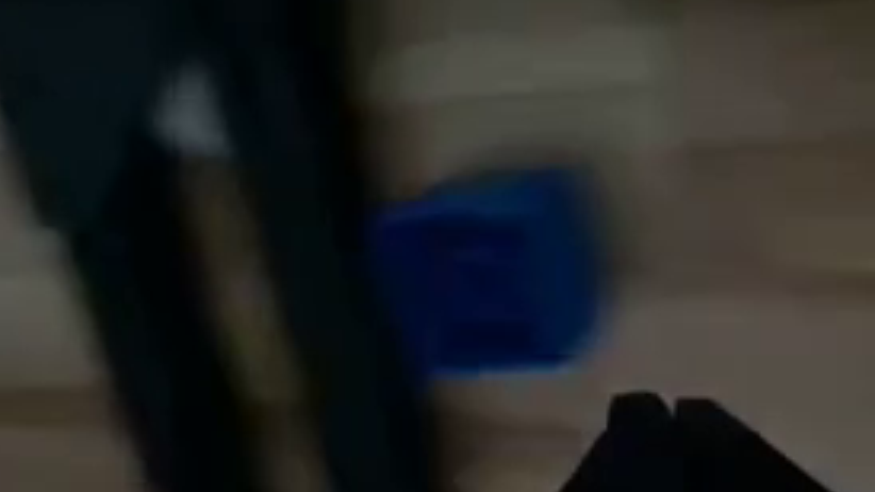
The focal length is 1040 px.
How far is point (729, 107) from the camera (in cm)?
17.1
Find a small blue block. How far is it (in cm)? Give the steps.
Location: (486, 247)
Opposite edges: (385, 293), (596, 258)
Apparent size = sqrt((596 - 385)^2 + (293 - 258)^2) = 214 px
Actual size: about 3.8 cm
Depth = focal length * actual size / apparent size = 1040 * 3.8 / 214 = 18.5 cm
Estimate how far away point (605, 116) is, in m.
0.180
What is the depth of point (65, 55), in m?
0.193
